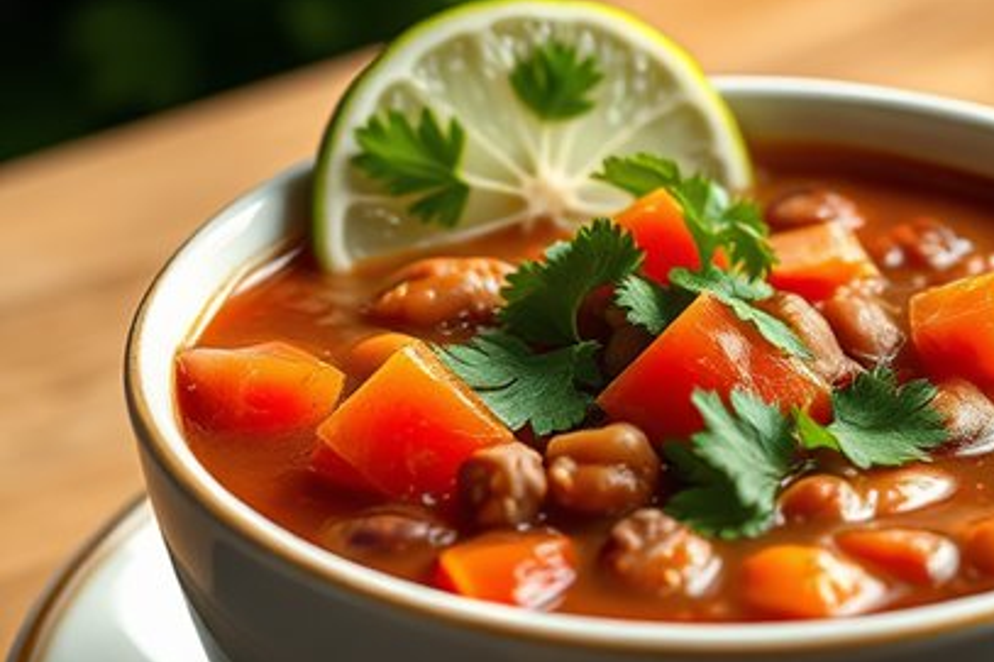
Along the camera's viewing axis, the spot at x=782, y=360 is 51.7 centimeters out.
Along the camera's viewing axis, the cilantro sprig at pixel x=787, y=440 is 50.7 centimeters out.
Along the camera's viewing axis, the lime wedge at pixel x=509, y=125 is 58.1 centimeters out.
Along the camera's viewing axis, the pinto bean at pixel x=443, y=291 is 54.9 centimeters out.
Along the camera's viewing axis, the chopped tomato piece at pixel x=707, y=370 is 51.1 centimeters out.
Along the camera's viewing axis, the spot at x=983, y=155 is 57.8 centimeters out.
